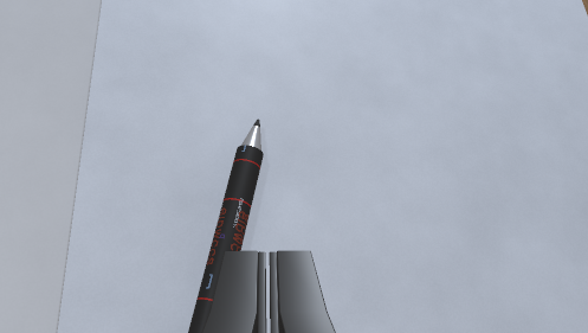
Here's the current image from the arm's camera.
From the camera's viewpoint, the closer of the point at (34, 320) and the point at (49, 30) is the point at (34, 320).
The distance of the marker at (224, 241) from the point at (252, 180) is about three centimetres.
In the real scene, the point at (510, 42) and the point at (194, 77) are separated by nineteen centimetres, point to point.
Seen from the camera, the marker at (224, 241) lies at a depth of twenty centimetres.
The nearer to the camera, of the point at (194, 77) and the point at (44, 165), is the point at (44, 165).
